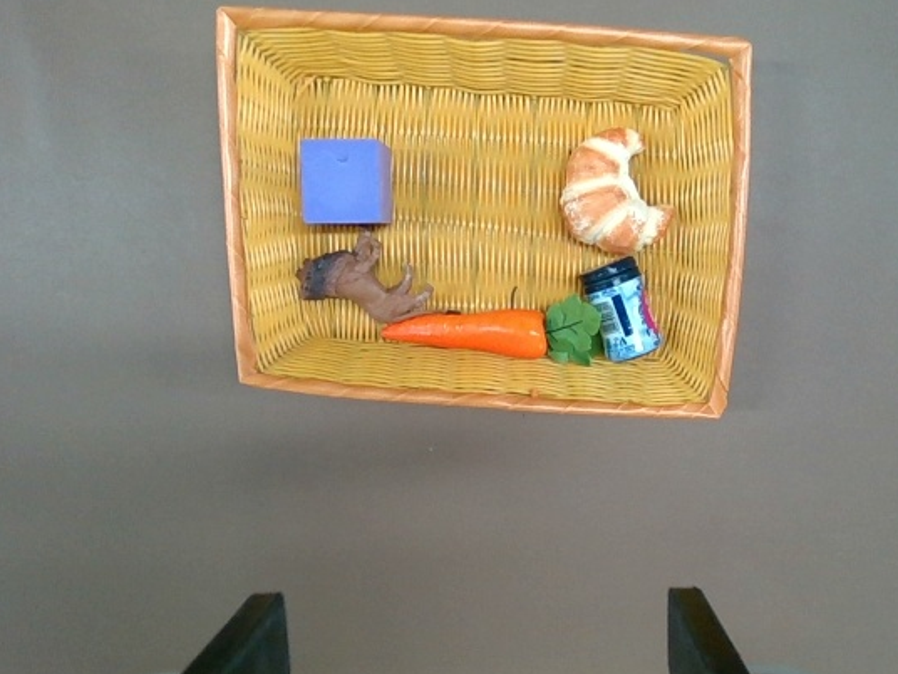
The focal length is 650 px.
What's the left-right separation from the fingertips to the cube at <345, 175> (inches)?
Left 4.8 inches
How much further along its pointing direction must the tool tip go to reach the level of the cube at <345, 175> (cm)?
35.0 centimeters
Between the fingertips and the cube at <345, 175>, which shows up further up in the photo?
The cube at <345, 175>
